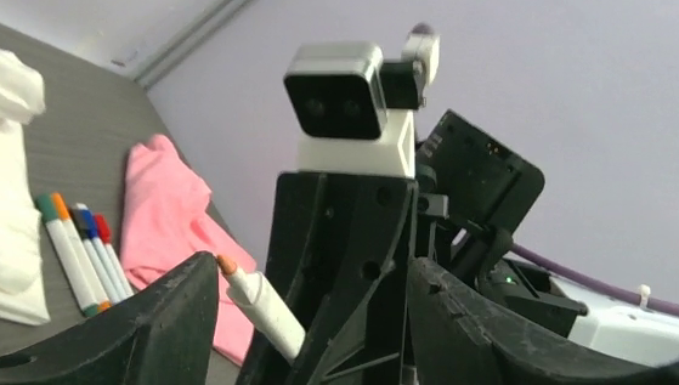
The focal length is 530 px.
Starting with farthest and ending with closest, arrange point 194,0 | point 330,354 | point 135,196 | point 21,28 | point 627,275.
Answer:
point 194,0
point 627,275
point 21,28
point 135,196
point 330,354

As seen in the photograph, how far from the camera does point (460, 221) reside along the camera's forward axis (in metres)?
0.298

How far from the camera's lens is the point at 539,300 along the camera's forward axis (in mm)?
308

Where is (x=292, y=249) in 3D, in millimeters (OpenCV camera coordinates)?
(-21, 25, 225)

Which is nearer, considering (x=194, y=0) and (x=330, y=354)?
(x=330, y=354)

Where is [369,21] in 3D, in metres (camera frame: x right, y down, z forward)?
(0.045, -0.257, 0.796)

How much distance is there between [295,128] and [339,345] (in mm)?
636

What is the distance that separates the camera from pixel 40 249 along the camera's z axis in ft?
1.384

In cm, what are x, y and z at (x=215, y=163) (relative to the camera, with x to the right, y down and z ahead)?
(-19.8, -4.6, 83.3)

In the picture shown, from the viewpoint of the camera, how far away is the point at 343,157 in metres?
0.250

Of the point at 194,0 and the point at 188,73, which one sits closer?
the point at 194,0

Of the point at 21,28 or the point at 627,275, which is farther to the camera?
the point at 627,275

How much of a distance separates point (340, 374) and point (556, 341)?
124 mm

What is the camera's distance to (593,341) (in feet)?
1.039

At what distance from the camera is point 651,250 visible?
68.2 cm

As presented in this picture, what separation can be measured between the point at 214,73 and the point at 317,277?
68.9 cm

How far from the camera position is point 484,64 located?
75.1 cm

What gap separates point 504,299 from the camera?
12.06 inches

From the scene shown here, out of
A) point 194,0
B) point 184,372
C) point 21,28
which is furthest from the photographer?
point 194,0

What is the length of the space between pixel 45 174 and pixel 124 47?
36.8cm

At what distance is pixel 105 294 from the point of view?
0.437 metres

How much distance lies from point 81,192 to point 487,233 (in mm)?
413

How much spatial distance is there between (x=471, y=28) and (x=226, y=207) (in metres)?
0.452
